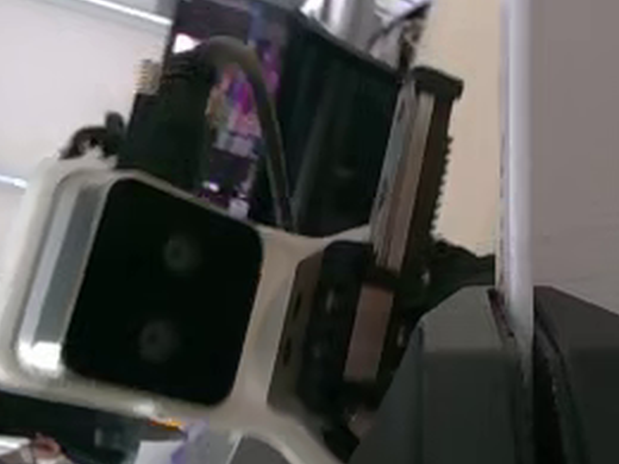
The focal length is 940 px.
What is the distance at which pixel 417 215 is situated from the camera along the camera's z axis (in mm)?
191

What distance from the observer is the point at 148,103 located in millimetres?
212

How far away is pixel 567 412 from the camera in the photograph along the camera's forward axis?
7.0 centimetres

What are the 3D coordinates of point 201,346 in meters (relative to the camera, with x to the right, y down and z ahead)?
(-0.021, 0.023, 0.192)

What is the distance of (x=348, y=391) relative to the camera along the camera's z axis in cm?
19.1

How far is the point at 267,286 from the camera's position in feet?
0.653

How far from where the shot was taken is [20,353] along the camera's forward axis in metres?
0.182

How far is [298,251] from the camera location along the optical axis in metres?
0.201

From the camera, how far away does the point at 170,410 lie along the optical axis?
0.630 ft

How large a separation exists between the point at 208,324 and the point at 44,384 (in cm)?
3.3

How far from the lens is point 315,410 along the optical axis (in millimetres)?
198

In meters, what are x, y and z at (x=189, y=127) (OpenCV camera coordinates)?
(-0.026, -0.023, 0.213)

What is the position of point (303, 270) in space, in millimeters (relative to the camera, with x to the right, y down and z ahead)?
(-1, 8, 197)
